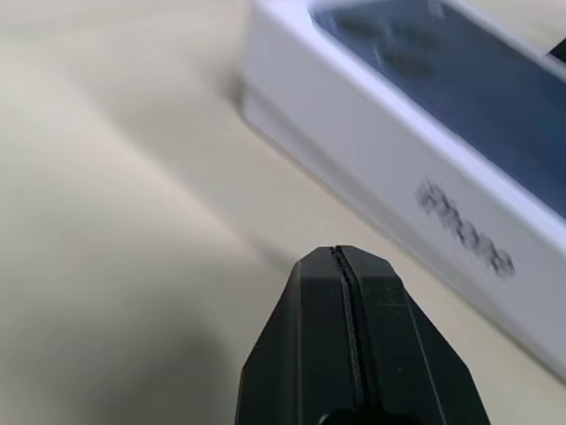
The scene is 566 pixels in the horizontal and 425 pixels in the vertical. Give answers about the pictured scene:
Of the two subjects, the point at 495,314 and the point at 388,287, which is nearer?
the point at 388,287

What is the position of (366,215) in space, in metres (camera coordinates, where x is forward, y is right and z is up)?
(0.143, 0.025, -0.001)

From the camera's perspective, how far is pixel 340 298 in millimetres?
71

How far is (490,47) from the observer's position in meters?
0.164

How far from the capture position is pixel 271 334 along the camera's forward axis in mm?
70

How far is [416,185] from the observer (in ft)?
0.395

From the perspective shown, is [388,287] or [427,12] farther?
[427,12]

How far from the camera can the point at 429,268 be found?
0.132 metres

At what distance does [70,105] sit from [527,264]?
5.59 inches

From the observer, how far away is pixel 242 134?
16.2cm

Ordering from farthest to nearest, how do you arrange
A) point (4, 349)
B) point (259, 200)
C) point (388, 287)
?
1. point (259, 200)
2. point (4, 349)
3. point (388, 287)

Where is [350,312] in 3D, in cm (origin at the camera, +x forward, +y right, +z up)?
(6.9, 1.0, -1.4)

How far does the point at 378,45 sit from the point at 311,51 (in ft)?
0.076

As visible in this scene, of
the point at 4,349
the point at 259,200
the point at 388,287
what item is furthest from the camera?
the point at 259,200

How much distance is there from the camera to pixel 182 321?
0.108 m

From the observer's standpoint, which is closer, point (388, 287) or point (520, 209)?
point (388, 287)

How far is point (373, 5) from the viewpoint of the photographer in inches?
6.20

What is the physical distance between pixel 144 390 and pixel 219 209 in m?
0.055

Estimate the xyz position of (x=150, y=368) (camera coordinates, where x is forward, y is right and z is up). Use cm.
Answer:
(10.0, -2.7, -3.3)

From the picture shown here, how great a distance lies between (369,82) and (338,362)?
0.081 metres

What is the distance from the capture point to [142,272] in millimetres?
116

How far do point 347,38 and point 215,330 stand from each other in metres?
0.089
